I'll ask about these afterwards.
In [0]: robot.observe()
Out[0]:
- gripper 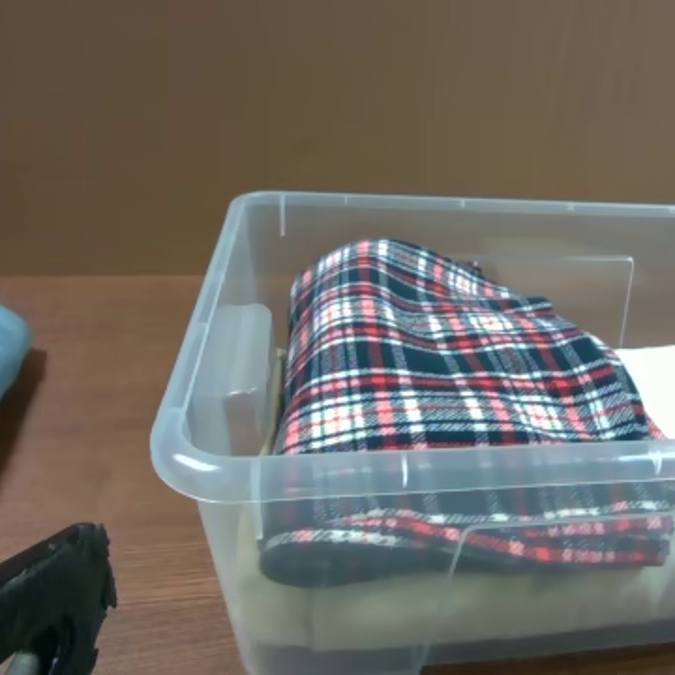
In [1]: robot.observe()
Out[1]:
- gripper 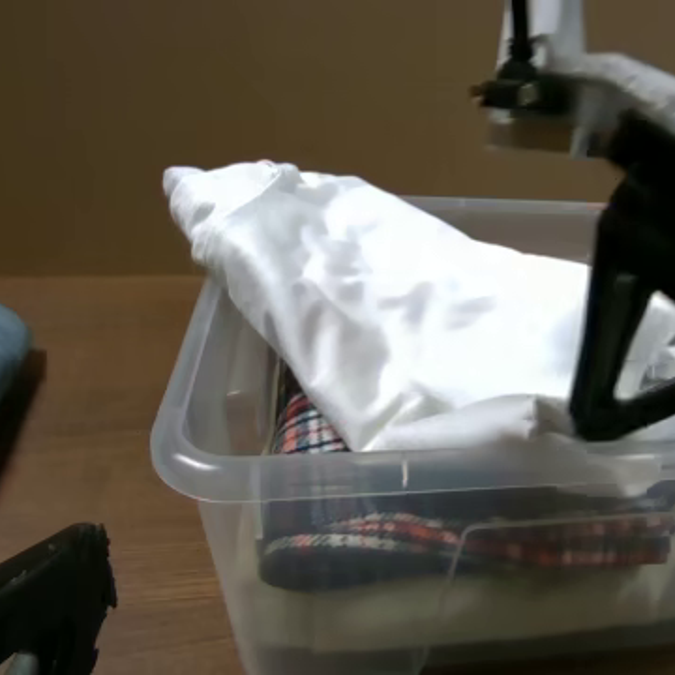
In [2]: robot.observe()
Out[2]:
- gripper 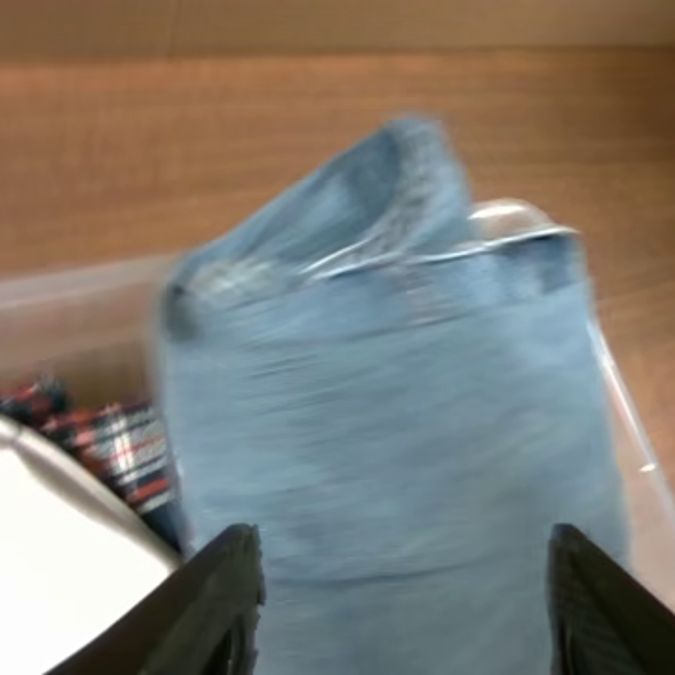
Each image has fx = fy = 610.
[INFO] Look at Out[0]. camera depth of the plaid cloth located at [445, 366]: 284 millimetres.
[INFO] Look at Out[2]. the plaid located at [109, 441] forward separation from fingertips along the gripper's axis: 116 millimetres.
